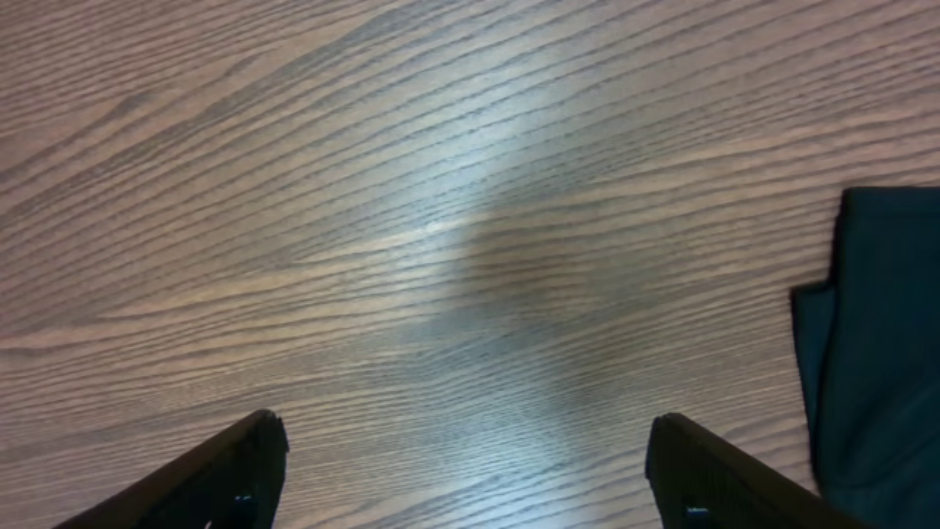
Sideways, where's the black garment seen at column 889, row 353 compared to the fingertips (inches)? Tell me briefly.

From here, 9.2 inches right.

Could you estimate how far the black garment seen at column 889, row 353 is from the camera (inches)? Answer in a sentence.

It's roughly 10.3 inches from the lens.

